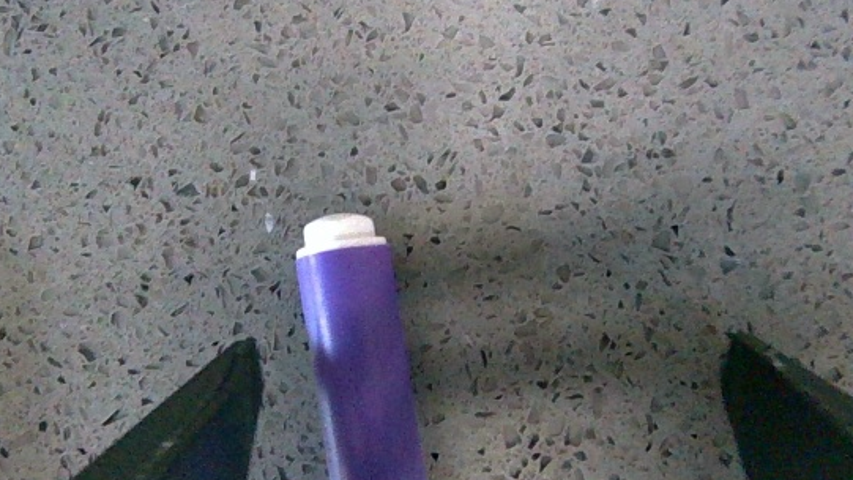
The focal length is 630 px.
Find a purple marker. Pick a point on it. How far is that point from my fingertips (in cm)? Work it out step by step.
Where the fingertips would meet: pixel (480, 361), depth ≈ 10.2 cm
Purple marker: pixel (342, 262), depth ≈ 9.8 cm
Forward = object depth - fingertip depth = 9.8 - 10.2 = -0.4 cm
Right of the fingertips ≈ -2.2 cm
Down from the fingertips ≈ -1.6 cm
Straight-line distance = sqrt(forward^2 + right^2 + down^2) = sqrt((-0.4)^2 + (-2.2)^2 + (-1.6)^2) = 2.7 cm
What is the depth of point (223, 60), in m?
0.12
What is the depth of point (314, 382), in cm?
10.8
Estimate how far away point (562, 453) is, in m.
0.10
